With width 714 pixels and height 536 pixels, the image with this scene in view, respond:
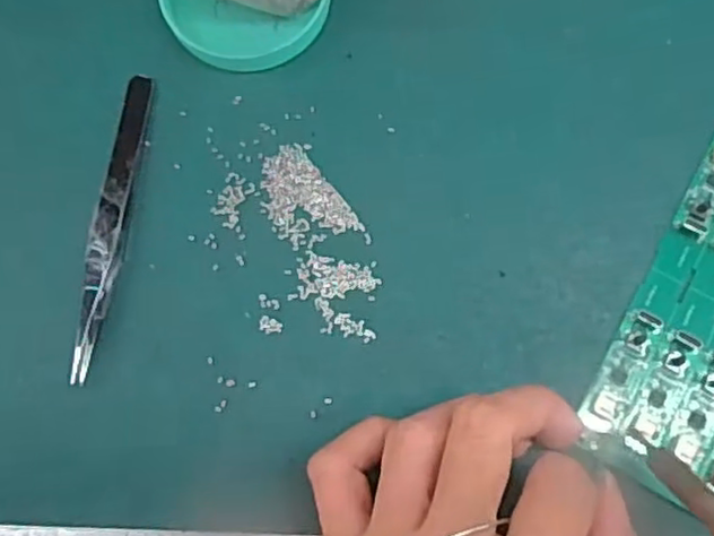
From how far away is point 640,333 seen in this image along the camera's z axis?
0.824 feet

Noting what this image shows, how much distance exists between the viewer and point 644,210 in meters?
0.262

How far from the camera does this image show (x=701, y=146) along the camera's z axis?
0.266 metres

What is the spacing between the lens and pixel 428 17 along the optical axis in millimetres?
284

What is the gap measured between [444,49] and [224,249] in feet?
0.376

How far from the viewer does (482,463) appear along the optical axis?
8.10 inches

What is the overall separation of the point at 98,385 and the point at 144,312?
0.094 ft

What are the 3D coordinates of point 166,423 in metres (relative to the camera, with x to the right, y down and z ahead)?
(-0.065, 0.053, 0.262)

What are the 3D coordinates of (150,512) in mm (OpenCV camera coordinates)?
(-68, 81, 256)

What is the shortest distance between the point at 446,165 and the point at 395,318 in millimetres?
60

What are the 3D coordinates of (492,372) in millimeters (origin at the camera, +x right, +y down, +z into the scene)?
(47, 35, 253)

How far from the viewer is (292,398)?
0.845 feet

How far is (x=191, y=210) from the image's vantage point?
0.896 ft

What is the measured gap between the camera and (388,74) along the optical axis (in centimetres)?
28.1

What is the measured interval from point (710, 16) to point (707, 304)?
0.117 meters

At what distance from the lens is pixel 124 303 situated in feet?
0.880
